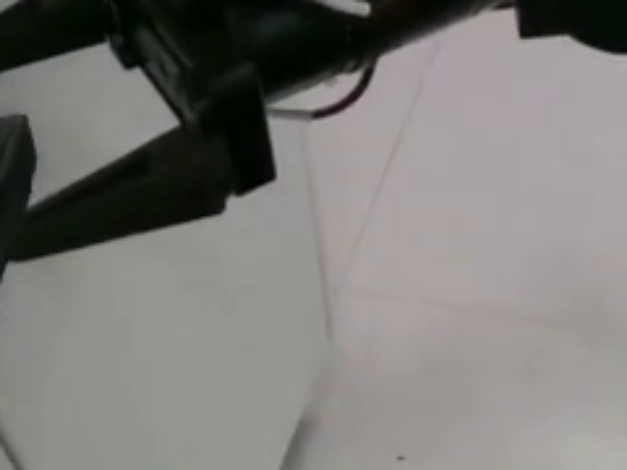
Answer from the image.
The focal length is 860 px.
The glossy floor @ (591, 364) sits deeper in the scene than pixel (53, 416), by twenty-one inches.
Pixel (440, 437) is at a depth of thirty-seven inches.
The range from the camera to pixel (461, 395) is thirty-eight inches.
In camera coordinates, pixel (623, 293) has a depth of forty-one inches.
